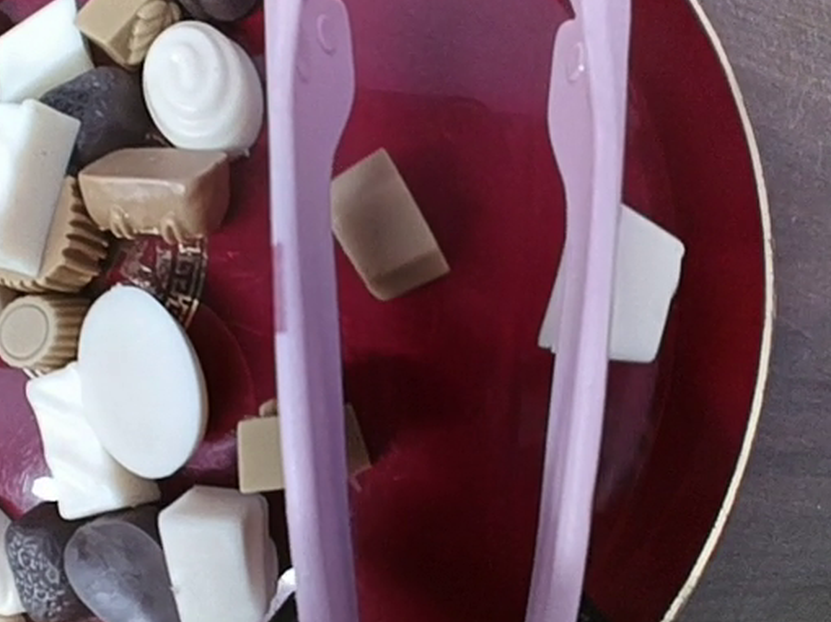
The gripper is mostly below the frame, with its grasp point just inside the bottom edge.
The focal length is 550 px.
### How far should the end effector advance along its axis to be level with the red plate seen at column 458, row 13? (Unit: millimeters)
Around 77 millimeters to go.

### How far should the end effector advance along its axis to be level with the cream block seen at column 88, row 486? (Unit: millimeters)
Around 15 millimeters to go.

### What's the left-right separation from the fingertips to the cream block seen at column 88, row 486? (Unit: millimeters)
I'd say 75 millimeters to the left.

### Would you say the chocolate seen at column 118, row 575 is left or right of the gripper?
I'm going with left.

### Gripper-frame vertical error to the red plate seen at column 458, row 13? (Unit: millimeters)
Go 107 millimeters up.

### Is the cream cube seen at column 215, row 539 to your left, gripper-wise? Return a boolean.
True

